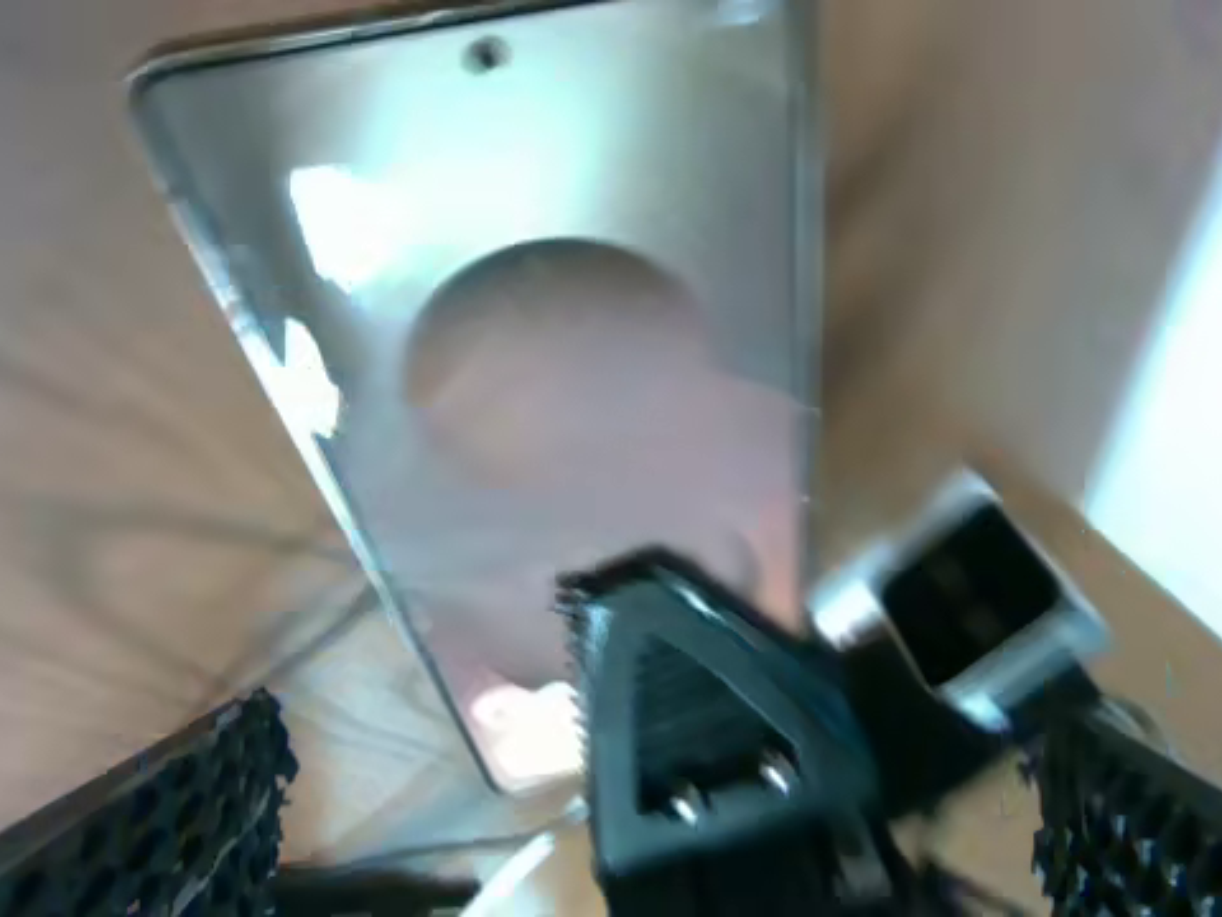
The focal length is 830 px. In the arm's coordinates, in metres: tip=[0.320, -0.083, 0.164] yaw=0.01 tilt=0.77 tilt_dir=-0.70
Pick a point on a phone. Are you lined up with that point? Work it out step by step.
Phone: at (492, 187)
Spot straight below the gripper: (214, 91)
Offset right in the image ≈ 0.059 m
Offset up in the image ≈ -0.047 m
Image right, in the arm's axes = (cos(yaw), sin(yaw)) = (cos(0.01), sin(0.01)) = (1.000, 0.010)
Image up, in the arm's axes = (-sin(yaw), cos(yaw)) = (-0.010, 1.000)
Move = offset right · image right + offset up · image up = 0.059 · (1.000, 0.010) + (-0.047) · (-0.010, 1.000) = (0.059, -0.046) m
New position = tip + move = (0.320, -0.083) + (0.059, -0.046) = (0.379, -0.129) m
Length of the move = √(0.059² + (-0.046)²) = 0.075 m
Lined up (within 0.02 m)? 0.075 ≥ 0.02, so no
